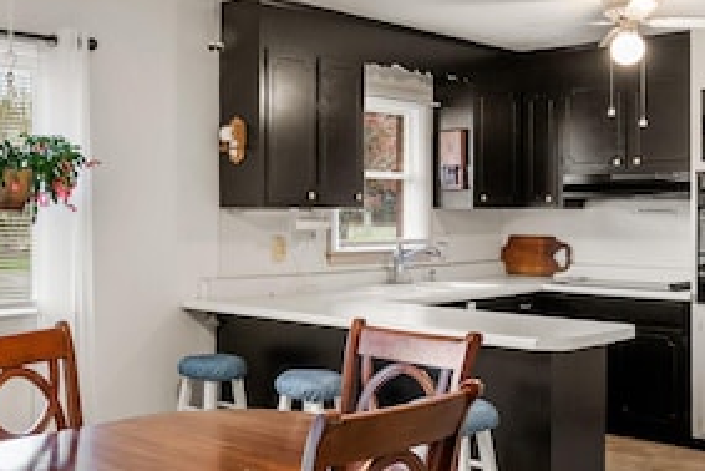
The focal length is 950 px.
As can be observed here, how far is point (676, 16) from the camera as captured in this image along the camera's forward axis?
17.2ft

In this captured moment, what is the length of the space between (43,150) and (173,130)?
104cm

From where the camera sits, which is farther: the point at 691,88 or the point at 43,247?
the point at 691,88

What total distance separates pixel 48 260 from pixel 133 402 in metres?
0.82

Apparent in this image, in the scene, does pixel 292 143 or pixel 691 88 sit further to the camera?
pixel 691 88

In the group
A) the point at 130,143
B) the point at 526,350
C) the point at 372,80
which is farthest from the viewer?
the point at 372,80

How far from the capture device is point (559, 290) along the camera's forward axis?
19.3ft

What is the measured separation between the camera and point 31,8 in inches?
152

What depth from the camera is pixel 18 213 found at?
3435 mm

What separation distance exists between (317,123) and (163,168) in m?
0.84

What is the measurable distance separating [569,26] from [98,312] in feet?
10.0

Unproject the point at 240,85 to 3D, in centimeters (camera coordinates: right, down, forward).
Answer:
(-55, -73, 459)

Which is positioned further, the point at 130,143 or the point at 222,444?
the point at 130,143

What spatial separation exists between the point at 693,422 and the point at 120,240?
3.34 metres

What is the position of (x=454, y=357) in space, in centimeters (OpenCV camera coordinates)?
(27, 33, 264)

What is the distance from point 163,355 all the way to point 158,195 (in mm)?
757

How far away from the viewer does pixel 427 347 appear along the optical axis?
2719 mm

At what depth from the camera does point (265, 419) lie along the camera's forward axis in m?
2.69

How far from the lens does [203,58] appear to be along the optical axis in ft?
15.1

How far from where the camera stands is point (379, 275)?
5657mm

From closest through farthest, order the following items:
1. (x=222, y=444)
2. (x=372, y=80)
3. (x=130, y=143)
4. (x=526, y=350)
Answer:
(x=222, y=444)
(x=526, y=350)
(x=130, y=143)
(x=372, y=80)

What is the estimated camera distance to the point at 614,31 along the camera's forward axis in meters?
4.79

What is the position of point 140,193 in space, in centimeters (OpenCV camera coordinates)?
(-98, -20, 430)
